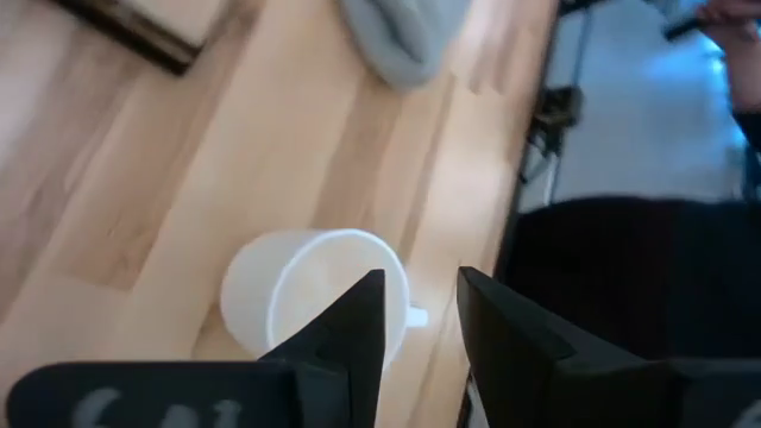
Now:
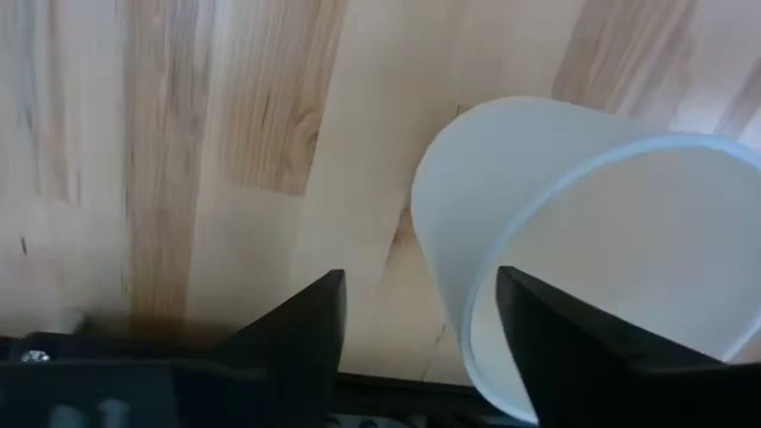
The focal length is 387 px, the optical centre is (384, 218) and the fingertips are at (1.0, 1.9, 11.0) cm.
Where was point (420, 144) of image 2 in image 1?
[226, 256]
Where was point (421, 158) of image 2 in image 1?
[226, 266]
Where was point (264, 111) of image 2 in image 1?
[113, 224]
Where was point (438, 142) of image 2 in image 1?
[239, 256]
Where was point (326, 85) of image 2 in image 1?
[166, 210]
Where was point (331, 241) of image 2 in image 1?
[146, 328]
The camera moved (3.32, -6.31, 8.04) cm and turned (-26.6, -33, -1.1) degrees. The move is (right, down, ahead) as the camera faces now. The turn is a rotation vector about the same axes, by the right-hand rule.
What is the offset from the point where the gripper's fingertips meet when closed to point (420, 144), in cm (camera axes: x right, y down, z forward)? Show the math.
Same point in image 1: (226, 256)
Lens distortion: small
Corrected for the turn = (226, 256) rotated by (26.6, 33, 1.1) degrees = (461, 66)
Disparity in y = 66 - 144 = -78 px
Pixels from centre = 66 - 218 = -152 px
Depth = (focal length * move down - pixels from centre * move ahead) / disparity = (387 * (-6.31) - (-152) * 8.04) / (-78) = (-2441.97 - (-1222.08)) / (-78) = -1219.89 / (-78) = 15.6 cm
Right of the camera = (x - centre x) * depth / focal length = (420 - 384) * 15.6 / 387 = 1.5 cm
Down from the camera = (y - centre y) * depth / focal length = (144 - 218) * 15.6 / 387 = -3.0 cm
From the fingertips = (right, down, depth) - fingertips = (1.5, -3.0, 15.6) - (1.0, 1.9, 11.0) = (0.5, -4.9, 4.6) cm
Between the fingers? no
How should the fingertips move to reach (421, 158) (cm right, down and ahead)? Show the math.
Same point in image 1: (226, 266)
Lens distortion: small
Corrected for the turn = (226, 266) rotated by (26.6, 33, 1.1) degrees = (461, 77)
Disparity in y = 77 - 158 = -81 px
Pixels from centre = 77 - 218 = -141 px
Depth = (focal length * move down - pixels from centre * move ahead) / disparity = (387 * (-6.31) - (-141) * 8.04) / (-81) = (-2441.97 - (-1133.64)) / (-81) = -1308.33 / (-81) = 16.2 cm
Right of the camera = (x - centre x) * depth / focal length = (421 - 384) * 16.2 / 387 = 1.5 cm
Down from the camera = (y - centre y) * depth / focal length = (158 - 218) * 16.2 / 387 = -2.5 cm
From the fingertips = (right, down, depth) - fingertips = (1.5, -2.5, 16.2) - (1.0, 1.9, 11.0) = (0.5, -4.4, 5.2) cm
Between the fingers? no
